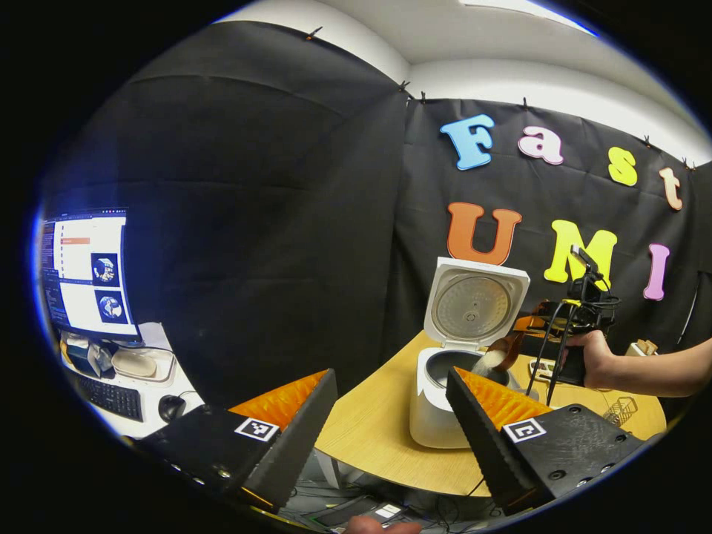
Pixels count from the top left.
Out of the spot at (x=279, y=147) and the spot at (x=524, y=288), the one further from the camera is the spot at (x=279, y=147).
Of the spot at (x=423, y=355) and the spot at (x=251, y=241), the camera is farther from the spot at (x=251, y=241).
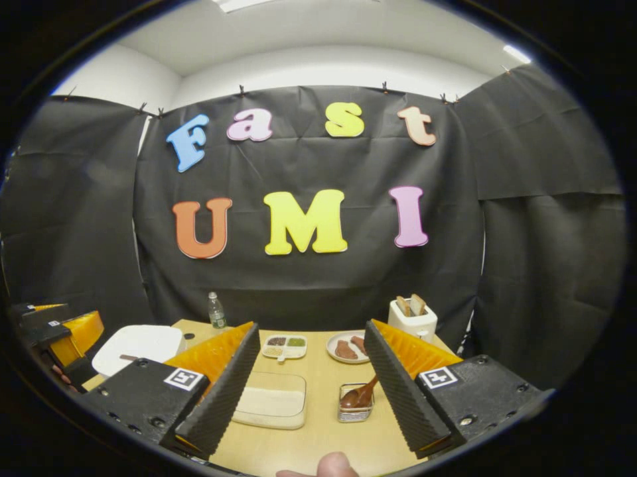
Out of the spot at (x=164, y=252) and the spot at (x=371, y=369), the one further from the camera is the spot at (x=164, y=252).
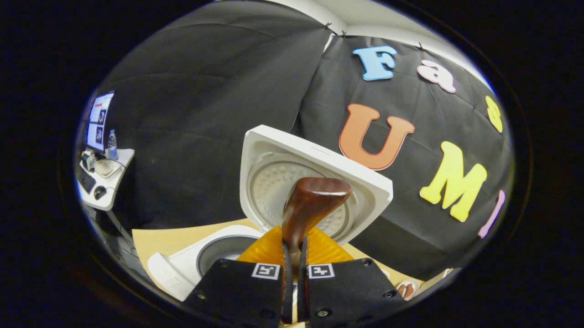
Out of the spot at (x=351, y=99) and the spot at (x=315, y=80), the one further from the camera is the spot at (x=315, y=80).
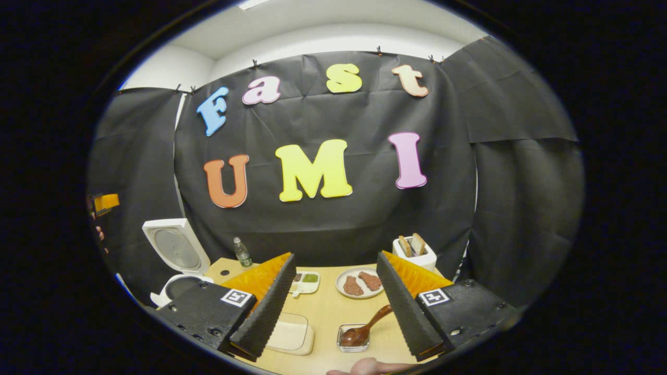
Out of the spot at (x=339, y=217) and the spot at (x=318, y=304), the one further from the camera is the spot at (x=339, y=217).
